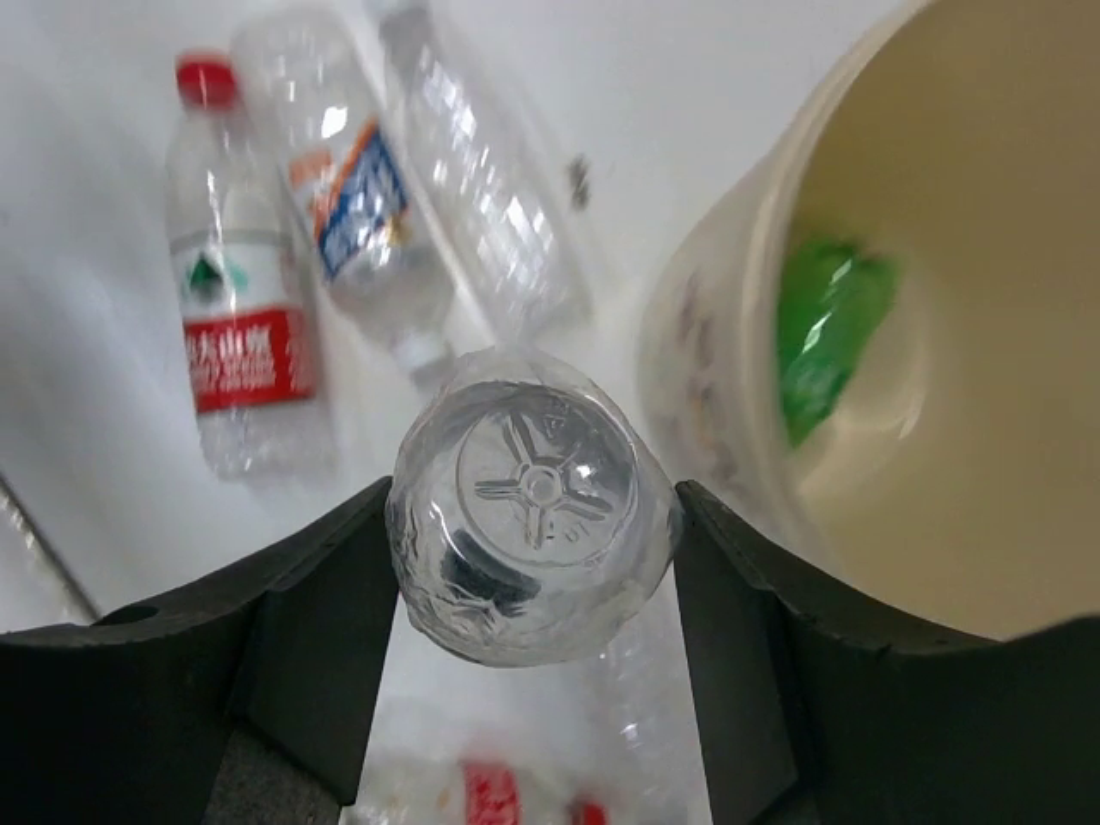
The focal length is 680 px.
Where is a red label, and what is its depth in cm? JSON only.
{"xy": [250, 356], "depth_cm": 34.8}
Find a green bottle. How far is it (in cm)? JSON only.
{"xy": [837, 291], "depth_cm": 41.5}
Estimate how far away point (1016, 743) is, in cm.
4.0
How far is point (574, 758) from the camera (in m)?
0.436
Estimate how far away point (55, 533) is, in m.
0.399
